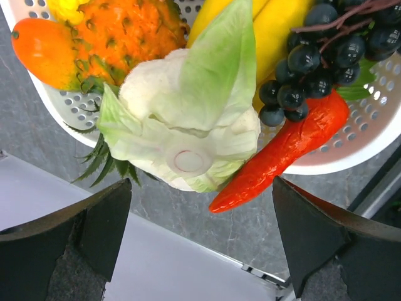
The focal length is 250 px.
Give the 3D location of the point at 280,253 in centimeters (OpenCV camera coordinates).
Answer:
(12.3, 16.4, 39.3)

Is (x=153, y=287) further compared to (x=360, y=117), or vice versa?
(x=153, y=287)

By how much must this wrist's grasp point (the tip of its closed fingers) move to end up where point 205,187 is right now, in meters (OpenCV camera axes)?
(0.003, 0.012, 0.056)

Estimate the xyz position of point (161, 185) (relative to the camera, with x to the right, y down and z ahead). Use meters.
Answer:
(-0.070, 0.057, 0.408)

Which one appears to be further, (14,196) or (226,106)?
(14,196)

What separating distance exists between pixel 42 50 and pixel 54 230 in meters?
0.22

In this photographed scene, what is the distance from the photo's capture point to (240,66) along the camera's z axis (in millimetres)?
148

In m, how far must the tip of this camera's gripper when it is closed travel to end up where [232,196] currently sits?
0.05

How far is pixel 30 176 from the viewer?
1.825 ft

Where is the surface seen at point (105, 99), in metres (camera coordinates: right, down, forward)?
(-0.072, -0.038, 0.177)

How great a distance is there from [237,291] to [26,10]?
0.53 m

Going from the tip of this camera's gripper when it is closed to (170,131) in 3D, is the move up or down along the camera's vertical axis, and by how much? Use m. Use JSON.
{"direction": "up", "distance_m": 0.032}

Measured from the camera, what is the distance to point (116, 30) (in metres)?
0.19

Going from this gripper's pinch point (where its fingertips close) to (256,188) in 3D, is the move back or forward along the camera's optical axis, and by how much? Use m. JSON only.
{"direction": "forward", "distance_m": 0.043}

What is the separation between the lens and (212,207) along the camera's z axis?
0.20 metres

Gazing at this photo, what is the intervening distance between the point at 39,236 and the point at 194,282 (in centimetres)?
45.7

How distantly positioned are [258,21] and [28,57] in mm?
211

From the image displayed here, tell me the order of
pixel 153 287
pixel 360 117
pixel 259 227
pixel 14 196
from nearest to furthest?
1. pixel 360 117
2. pixel 259 227
3. pixel 153 287
4. pixel 14 196

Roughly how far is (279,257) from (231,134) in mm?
314

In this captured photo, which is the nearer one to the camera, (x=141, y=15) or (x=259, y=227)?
(x=141, y=15)

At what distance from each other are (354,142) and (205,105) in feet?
0.43

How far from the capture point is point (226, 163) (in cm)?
18.9

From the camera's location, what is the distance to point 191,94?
150 mm

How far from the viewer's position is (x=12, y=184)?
0.54 m

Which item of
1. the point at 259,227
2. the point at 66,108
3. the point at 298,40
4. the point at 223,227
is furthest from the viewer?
the point at 223,227

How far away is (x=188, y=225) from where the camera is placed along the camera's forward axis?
17.14 inches

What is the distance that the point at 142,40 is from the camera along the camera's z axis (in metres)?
0.20
